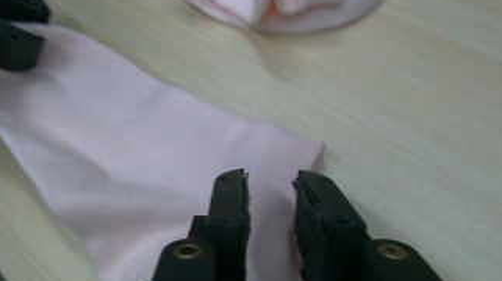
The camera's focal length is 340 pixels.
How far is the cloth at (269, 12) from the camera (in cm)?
15.9
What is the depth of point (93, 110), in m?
0.154
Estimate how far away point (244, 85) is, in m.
0.149
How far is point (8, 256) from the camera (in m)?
0.138
